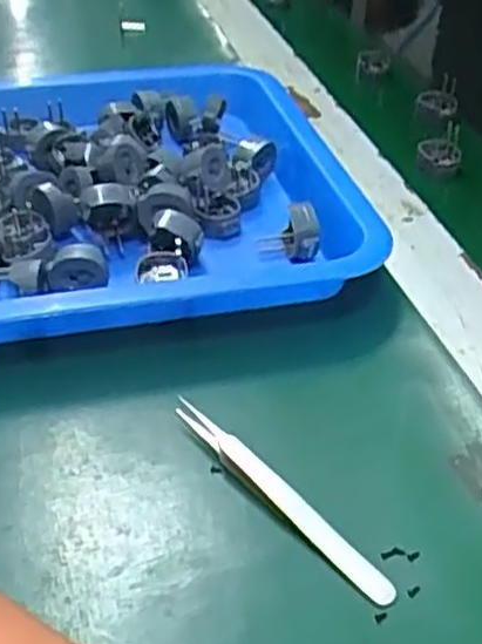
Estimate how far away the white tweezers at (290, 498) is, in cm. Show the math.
Opposite edges: (181, 405), (394, 602)
Physical size parallel to the image plane ≈ 10.6 cm
Apparent size = √((394 − 181)² + (602 − 405)²) = 290 px
Focal length ≈ 830 px
Distance = focal length × physical size ÷ apparent size = 830 × 10.6 ÷ 290 = 30.3 cm
